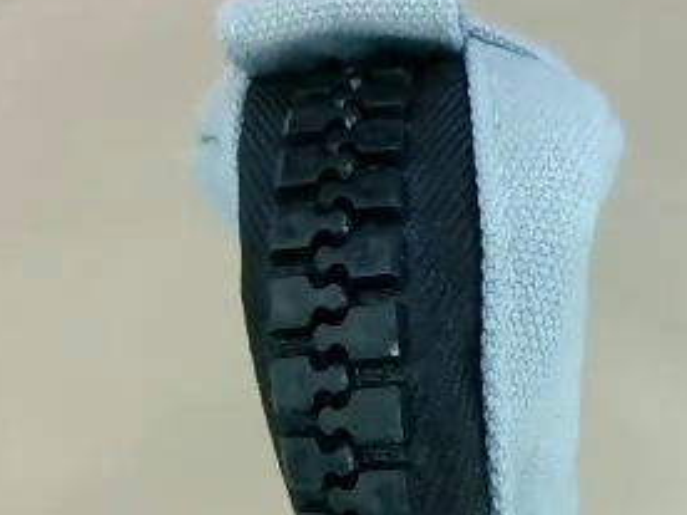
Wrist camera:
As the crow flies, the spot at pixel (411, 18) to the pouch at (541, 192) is 2.3 centimeters.
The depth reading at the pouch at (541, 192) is 9.5 centimeters.
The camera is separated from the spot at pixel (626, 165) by 42.6 centimeters.
